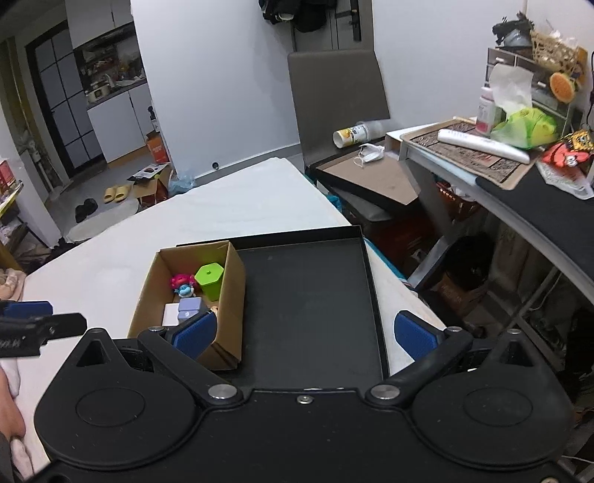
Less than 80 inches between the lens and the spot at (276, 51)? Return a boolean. true
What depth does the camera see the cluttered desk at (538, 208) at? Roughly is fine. around 10 inches
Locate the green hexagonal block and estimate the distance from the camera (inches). (210, 279), 17 inches
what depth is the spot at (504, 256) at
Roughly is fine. around 21 inches
